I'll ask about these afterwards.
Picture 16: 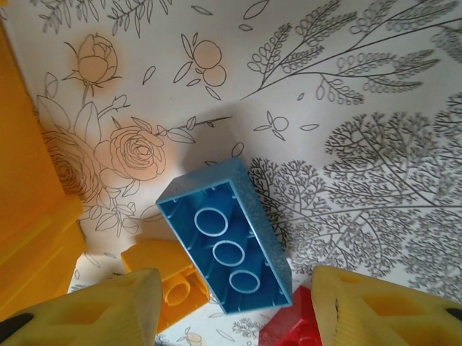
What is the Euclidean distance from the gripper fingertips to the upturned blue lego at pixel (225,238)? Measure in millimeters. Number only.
18
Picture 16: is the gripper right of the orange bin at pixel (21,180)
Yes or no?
Yes.
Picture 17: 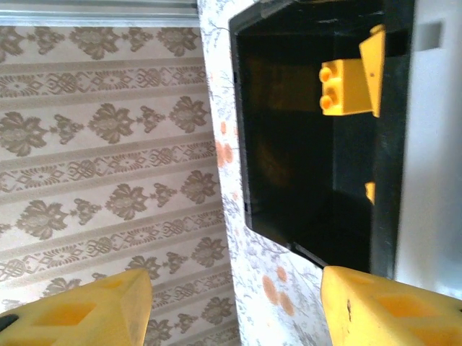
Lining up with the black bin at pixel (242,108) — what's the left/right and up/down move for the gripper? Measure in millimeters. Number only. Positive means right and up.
(+5, +33)
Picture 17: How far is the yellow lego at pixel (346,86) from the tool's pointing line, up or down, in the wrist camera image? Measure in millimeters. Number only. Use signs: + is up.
+48
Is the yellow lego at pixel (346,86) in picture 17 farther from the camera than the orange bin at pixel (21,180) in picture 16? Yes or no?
Yes.
